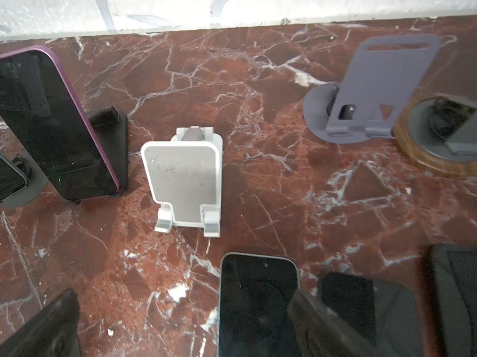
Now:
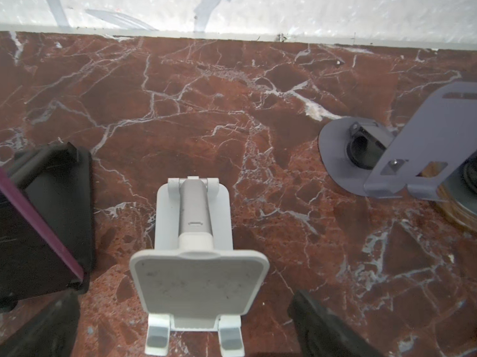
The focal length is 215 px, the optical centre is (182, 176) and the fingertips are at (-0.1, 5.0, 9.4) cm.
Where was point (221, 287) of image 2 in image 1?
[196, 174]
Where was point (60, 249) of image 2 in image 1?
[106, 161]
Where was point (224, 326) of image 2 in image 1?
[207, 220]
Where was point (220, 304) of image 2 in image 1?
[199, 192]
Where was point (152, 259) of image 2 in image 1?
[152, 146]
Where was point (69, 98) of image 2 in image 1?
[113, 80]
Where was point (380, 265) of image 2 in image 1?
[340, 194]
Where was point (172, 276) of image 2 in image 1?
[165, 162]
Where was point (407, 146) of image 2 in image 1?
[353, 92]
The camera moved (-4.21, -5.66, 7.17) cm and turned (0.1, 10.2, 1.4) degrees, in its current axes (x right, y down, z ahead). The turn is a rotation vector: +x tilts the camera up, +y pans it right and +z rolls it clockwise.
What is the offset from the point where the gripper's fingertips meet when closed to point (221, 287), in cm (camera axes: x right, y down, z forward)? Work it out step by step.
Match in image 1: (196, 174)
Lens distortion: small
Corrected for the turn = (196, 174) rotated by (-0.1, -10.2, -1.4) degrees = (158, 174)
Disparity in y = 174 - 287 = -113 px
Pixels from centre = 174 - 176 = -2 px
Depth = (focal length * move down - pixels from centre * move ahead) / disparity = (215 * (-5.66) - (-2) * 7.17) / (-113) = (-1216.9 - (-14.34)) / (-113) = -1202.56 / (-113) = 10.6 cm
Right of the camera: about 2.0 cm
Down from the camera: about 5.2 cm
From the fingertips = (right, down, depth) - fingertips = (2.0, 5.2, 10.6) - (-0.1, 5.0, 9.4) = (2.1, 0.2, 1.2) cm
Is that point where the fingertips would close? maybe
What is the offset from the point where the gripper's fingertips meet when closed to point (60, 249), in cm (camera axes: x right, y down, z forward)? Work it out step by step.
Match in image 1: (106, 161)
Lens distortion: small
Corrected for the turn = (106, 161) rotated by (-0.1, -10.2, -1.4) degrees = (59, 163)
Disparity in y = 163 - 249 = -86 px
Pixels from centre = 163 - 176 = -13 px
Depth = (focal length * move down - pixels from centre * move ahead) / disparity = (215 * (-5.66) - (-13) * 7.17) / (-86) = (-1216.9 - (-93.21)) / (-86) = -1123.69 / (-86) = 13.1 cm
Right of the camera: about -7.4 cm
Down from the camera: about 4.2 cm
From the fingertips = (right, down, depth) - fingertips = (-7.4, 4.2, 13.1) - (-0.1, 5.0, 9.4) = (-7.3, -0.8, 3.7) cm
Is that point where the fingertips would close? no
